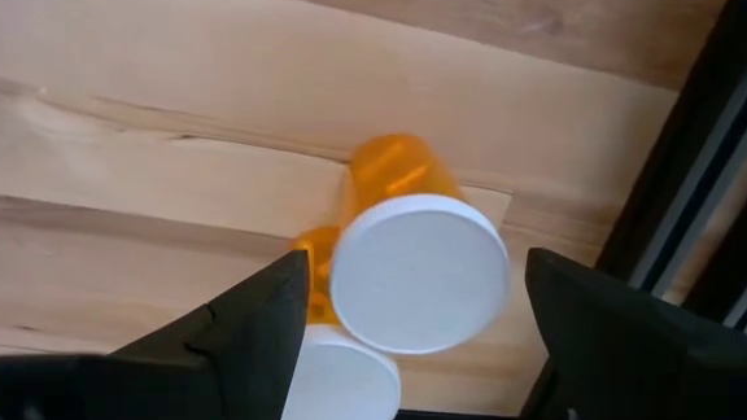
Find the distance between the white cap located at [420, 276] and the camera. Measure in inches.
Approximately 4.1 inches

Judging by the image, how wide do you think the white cap located at [420, 276] is? Measure in inches.
Approximately 1.8 inches

